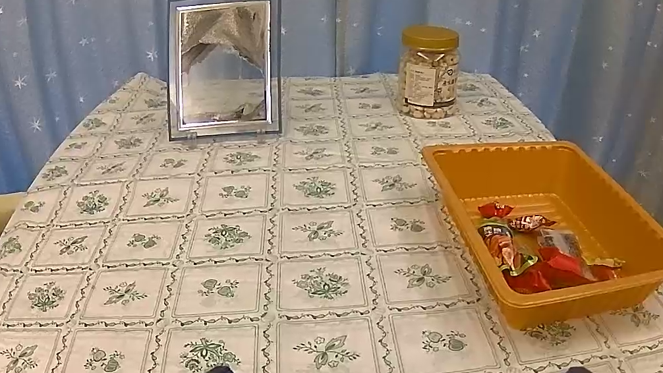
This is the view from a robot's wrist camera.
the jar_width (millimetres): 95
the jar at x=430, y=58 distance from the floral cloth at x=308, y=261 (millimetres): 416
the jar or the floral cloth farther away: jar
